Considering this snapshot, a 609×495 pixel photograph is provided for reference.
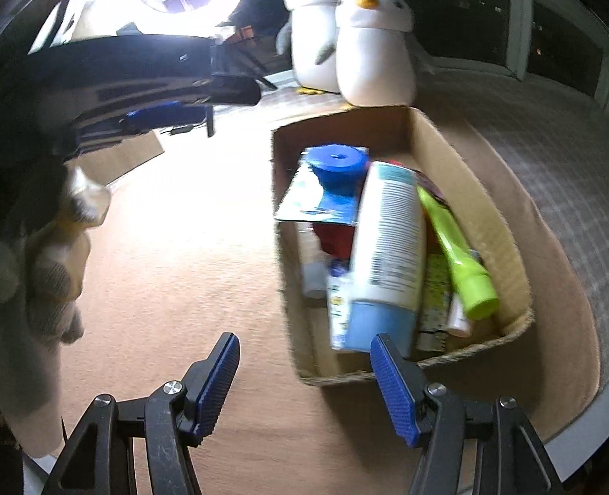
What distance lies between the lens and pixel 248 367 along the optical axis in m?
0.20

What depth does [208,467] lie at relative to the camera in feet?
0.51

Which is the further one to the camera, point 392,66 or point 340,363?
point 392,66

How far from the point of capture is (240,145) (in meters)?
0.38

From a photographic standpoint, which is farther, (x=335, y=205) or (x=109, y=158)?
(x=109, y=158)

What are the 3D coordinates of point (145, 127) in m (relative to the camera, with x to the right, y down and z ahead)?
(-0.102, -0.081, 0.132)

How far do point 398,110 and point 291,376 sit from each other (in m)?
0.30

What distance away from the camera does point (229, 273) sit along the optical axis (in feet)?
0.84

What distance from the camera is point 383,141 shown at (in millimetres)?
292

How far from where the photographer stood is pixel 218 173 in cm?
35.5

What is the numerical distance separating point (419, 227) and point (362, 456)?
17.7 cm

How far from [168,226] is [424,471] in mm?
365

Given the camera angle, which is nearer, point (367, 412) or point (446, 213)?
point (367, 412)

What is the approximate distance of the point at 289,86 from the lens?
1.611 feet

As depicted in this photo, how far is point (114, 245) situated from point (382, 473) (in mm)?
458

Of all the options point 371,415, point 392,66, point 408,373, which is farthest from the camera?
point 392,66

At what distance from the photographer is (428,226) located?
0.626 ft

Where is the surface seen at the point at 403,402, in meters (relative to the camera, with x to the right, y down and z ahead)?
(0.033, 0.050, 0.069)

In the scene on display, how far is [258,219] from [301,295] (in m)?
0.12

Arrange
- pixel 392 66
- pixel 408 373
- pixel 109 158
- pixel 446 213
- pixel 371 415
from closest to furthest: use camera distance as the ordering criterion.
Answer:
pixel 408 373
pixel 371 415
pixel 446 213
pixel 392 66
pixel 109 158

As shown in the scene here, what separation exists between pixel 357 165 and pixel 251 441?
0.801 ft

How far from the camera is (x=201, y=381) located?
0.07 metres

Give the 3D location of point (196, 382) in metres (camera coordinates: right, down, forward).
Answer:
(-0.036, 0.044, 0.073)
